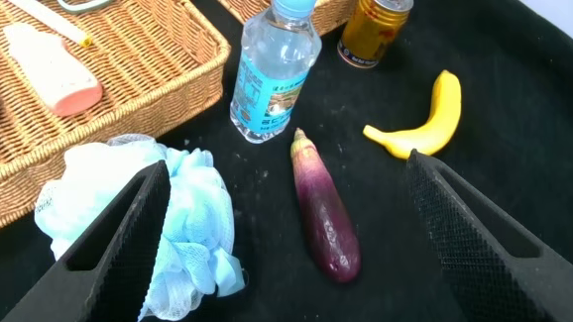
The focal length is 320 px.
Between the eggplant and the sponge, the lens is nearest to the sponge.
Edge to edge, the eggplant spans 4.0 centimetres.
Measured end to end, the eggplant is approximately 16.4 centimetres.
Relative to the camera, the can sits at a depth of 40.9 centimetres.
